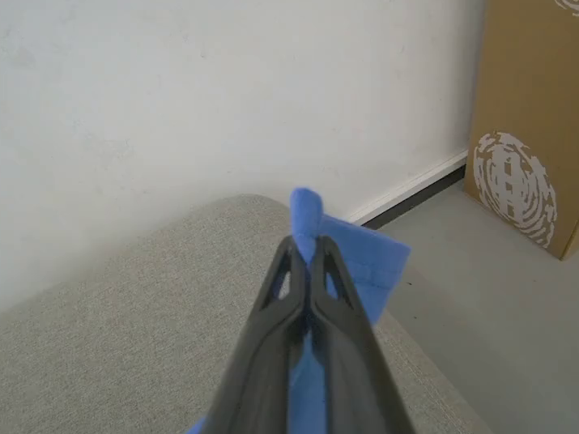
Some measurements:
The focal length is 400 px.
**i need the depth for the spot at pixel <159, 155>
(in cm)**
Approximately 53.3 cm.

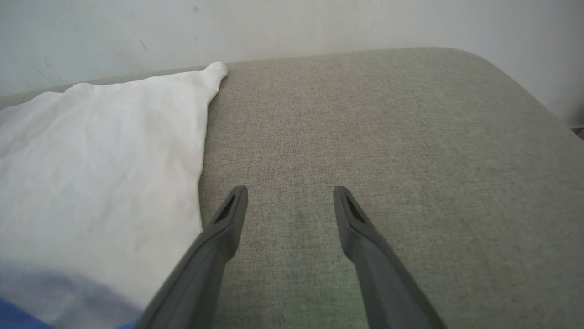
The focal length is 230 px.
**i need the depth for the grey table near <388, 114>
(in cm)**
Approximately 20.5 cm.

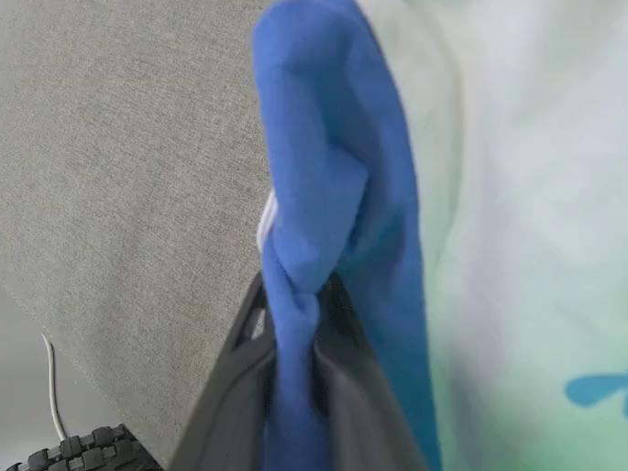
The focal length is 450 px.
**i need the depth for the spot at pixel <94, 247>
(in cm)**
Approximately 26.2 cm.

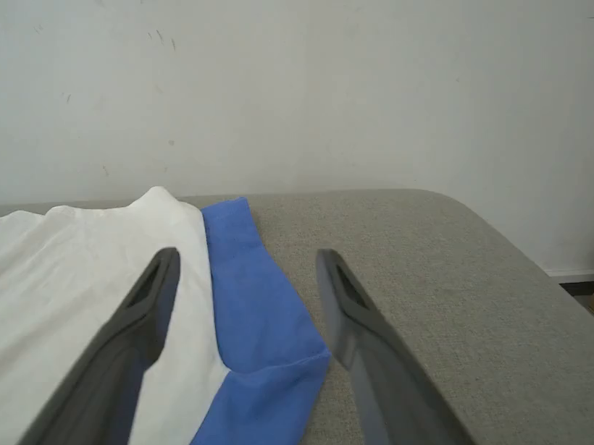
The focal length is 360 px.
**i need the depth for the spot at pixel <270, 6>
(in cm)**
Approximately 48.5 cm.

